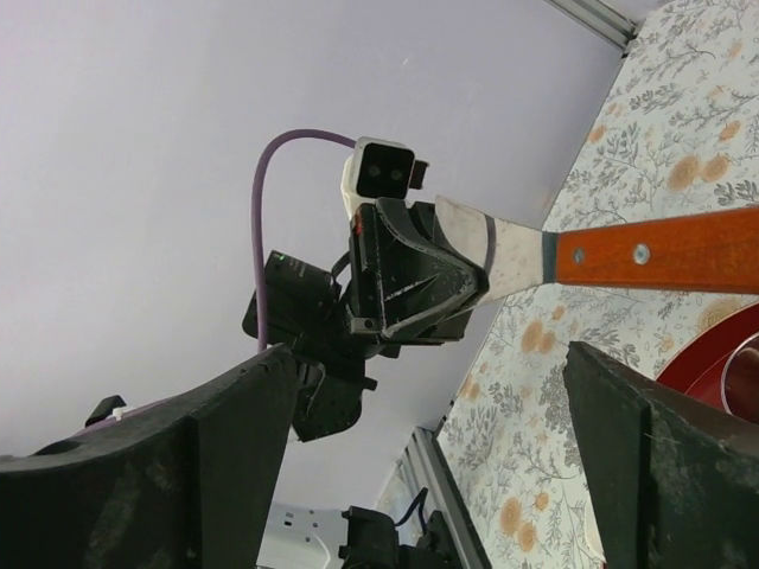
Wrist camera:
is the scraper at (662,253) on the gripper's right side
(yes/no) yes
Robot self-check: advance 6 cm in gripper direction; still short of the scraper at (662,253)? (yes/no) no
